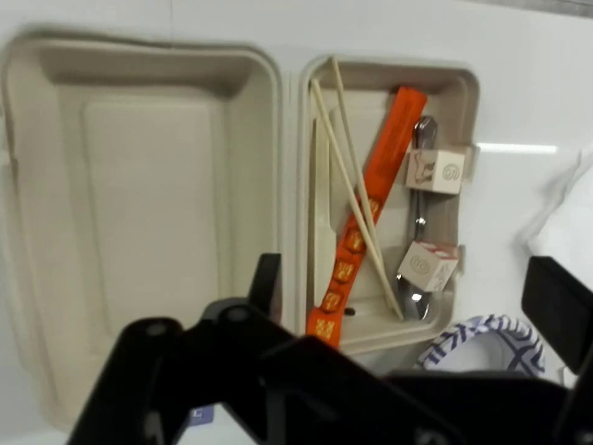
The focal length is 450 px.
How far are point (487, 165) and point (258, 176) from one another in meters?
0.20

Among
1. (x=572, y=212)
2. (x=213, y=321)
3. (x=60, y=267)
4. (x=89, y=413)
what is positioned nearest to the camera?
(x=89, y=413)

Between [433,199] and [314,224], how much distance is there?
3.92 inches

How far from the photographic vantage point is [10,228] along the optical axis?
233 millimetres

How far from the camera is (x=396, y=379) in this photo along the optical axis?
9.2 cm

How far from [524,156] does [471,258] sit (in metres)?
0.10

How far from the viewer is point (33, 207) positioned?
0.825 ft

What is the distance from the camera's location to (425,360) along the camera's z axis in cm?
37.1

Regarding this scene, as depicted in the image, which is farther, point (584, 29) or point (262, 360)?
point (584, 29)

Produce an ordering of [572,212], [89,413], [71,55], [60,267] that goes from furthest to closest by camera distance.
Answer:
1. [572,212]
2. [60,267]
3. [71,55]
4. [89,413]

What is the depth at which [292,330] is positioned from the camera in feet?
1.09

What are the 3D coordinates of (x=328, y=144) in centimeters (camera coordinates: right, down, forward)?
(2.4, -5.7, 32.8)

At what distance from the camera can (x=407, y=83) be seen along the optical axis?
33.6 cm

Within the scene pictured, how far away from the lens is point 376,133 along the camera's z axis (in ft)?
1.13

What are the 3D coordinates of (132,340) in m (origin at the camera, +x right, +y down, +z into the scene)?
(-0.037, 0.027, 0.104)

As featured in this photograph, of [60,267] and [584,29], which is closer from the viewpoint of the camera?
[60,267]

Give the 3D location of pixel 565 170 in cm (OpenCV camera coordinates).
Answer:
(24.7, -4.8, 40.7)

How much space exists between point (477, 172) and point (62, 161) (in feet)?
1.03

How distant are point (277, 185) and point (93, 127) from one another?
0.12 metres

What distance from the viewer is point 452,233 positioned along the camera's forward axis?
35.3 cm

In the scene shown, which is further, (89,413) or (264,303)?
(264,303)

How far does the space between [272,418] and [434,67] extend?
0.29 m

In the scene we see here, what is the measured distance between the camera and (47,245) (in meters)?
0.27
